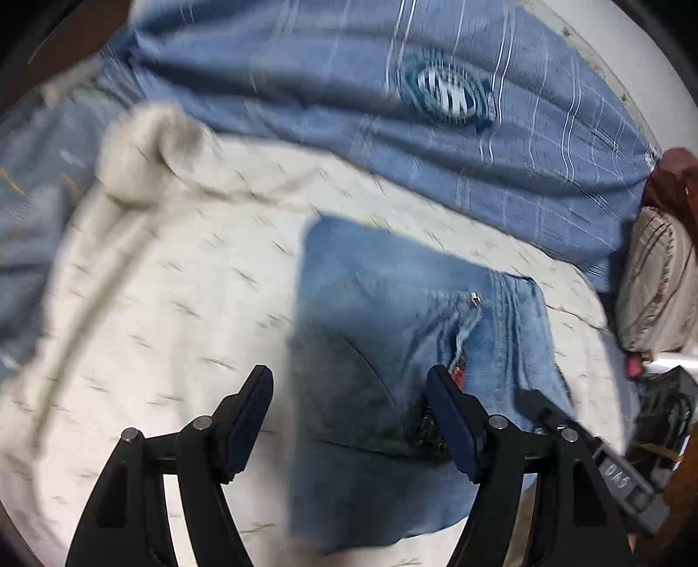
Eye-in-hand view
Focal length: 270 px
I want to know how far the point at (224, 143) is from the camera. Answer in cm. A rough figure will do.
28 cm.
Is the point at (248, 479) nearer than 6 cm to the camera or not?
Nope.
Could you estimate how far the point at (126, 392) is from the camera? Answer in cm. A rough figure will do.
14 cm.
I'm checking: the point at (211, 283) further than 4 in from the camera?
Yep.
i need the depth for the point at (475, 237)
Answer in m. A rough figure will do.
0.35 m.
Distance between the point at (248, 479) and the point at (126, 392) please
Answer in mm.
110 mm.
